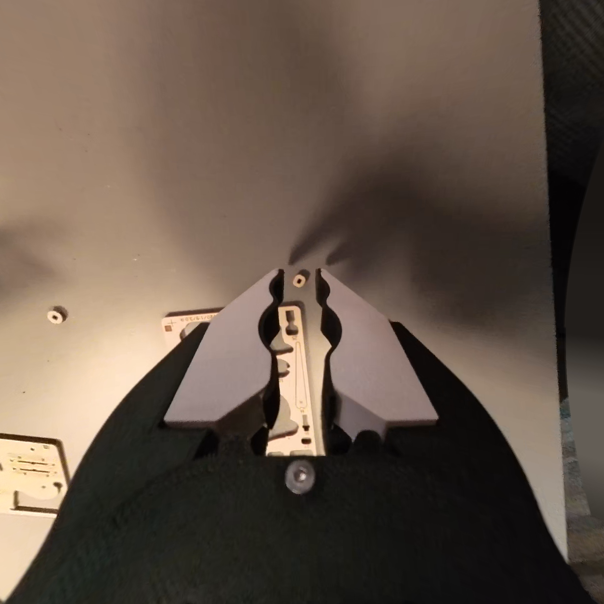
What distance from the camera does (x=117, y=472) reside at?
55mm

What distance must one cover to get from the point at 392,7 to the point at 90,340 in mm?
251

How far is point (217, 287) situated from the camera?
16.4 centimetres

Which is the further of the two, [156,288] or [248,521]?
[156,288]

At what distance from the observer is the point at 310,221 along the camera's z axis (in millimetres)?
149

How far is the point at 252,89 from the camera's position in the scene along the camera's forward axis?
12.7 cm

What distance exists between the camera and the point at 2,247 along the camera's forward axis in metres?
0.157

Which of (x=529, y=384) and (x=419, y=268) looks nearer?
(x=419, y=268)

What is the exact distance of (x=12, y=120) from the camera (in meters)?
0.133

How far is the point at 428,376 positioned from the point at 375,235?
9.7 centimetres

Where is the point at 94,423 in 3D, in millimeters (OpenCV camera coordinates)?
(-159, 92, 204)

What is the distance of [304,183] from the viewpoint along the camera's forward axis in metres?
0.142

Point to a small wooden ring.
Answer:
(299, 278)

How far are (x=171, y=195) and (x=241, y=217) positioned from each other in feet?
0.130

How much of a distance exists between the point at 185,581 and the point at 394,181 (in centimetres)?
16.2

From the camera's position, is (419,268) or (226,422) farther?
(419,268)

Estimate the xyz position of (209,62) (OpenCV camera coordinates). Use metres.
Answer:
(-0.044, -0.115, 0.124)

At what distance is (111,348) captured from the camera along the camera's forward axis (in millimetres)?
180
